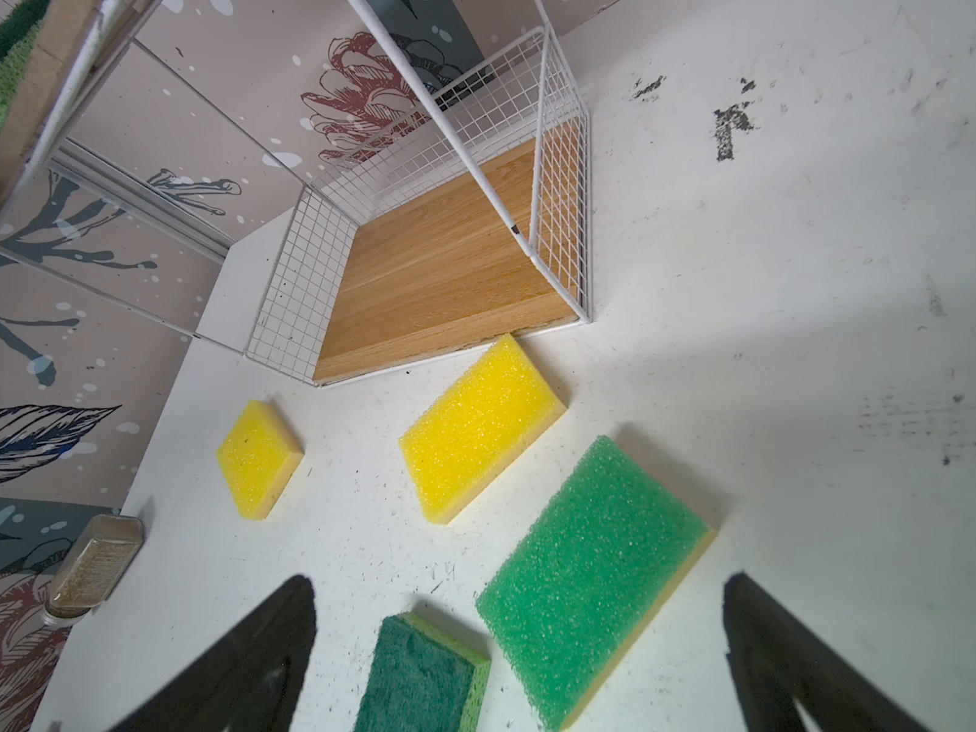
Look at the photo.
<question>right or left: where does the bright yellow foam sponge seen at (498, 407) have to go to get to the small dark scribble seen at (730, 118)?</question>
<answer>Right</answer>
<question>On the screen, to get to the green sponge seen at (612, 545), which vertical direction does the small dark scribble need to take?</question>
<answer>Down</answer>
<question>On screen, is the small dark scribble positioned down or up compared with the bright yellow foam sponge seen at (498, 407)?</question>
<answer>Up</answer>
